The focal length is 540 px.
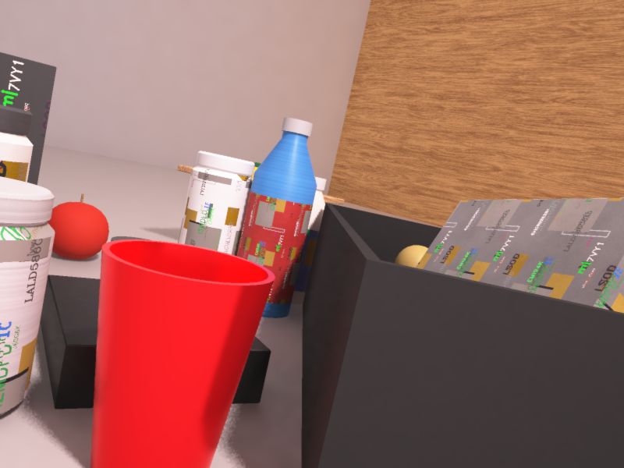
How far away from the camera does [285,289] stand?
0.544 m

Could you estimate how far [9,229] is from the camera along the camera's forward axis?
0.793ft

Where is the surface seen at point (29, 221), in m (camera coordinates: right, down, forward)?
(-0.129, -0.006, 0.249)

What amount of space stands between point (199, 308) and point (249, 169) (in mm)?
354

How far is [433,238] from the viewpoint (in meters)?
0.608

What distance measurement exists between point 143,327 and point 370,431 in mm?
99

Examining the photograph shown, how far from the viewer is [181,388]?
217 millimetres

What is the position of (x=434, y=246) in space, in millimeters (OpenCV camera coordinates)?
(96, 9, 425)

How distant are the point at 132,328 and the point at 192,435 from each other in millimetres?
53

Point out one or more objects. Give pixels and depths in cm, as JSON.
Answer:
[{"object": "cup", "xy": [170, 350], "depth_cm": 21.2}, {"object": "bottle", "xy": [281, 214], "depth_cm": 52.5}]

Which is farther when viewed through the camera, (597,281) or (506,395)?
(597,281)

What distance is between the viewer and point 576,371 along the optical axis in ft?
0.713

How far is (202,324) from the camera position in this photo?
0.696 feet

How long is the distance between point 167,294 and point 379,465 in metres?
0.110

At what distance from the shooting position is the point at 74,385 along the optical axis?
28.4 centimetres

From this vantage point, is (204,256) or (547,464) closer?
(547,464)

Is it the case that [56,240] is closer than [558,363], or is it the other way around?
[558,363]

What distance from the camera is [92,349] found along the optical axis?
0.935 feet
